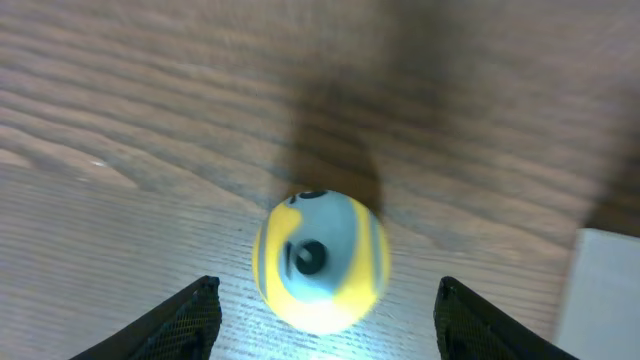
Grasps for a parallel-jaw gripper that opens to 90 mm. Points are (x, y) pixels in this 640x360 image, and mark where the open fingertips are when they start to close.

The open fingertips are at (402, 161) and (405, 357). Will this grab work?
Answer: No

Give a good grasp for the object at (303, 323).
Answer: [[234, 231], [405, 267]]

